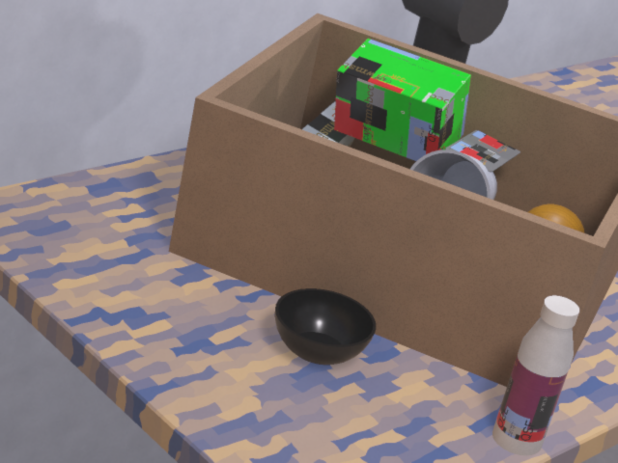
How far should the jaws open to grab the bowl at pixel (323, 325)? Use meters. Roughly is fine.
0.1 metres
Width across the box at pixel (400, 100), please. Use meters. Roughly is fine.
0.1 metres
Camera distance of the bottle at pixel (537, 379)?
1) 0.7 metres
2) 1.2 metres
2
